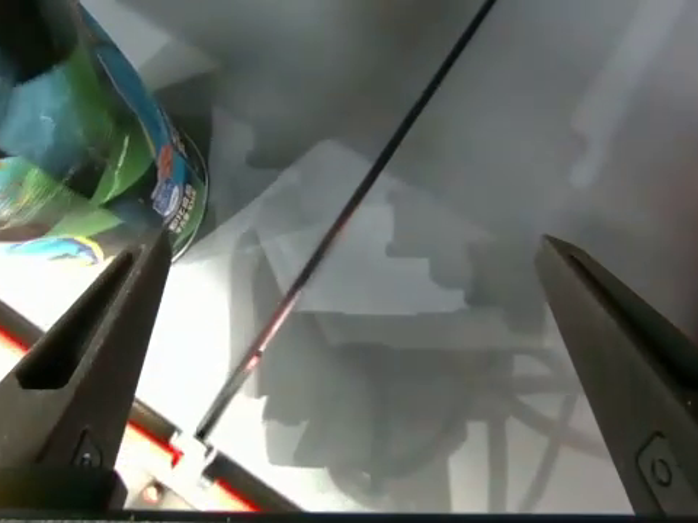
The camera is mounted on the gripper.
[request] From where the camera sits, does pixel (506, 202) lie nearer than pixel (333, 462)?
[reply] No
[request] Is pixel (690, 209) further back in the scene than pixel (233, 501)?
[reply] Yes
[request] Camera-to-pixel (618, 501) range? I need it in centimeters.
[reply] 16.9 centimeters
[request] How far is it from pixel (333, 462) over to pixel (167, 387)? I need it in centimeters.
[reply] 6.5 centimeters
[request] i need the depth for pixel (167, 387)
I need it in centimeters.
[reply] 16.7 centimeters
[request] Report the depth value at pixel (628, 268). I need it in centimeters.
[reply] 18.7 centimeters
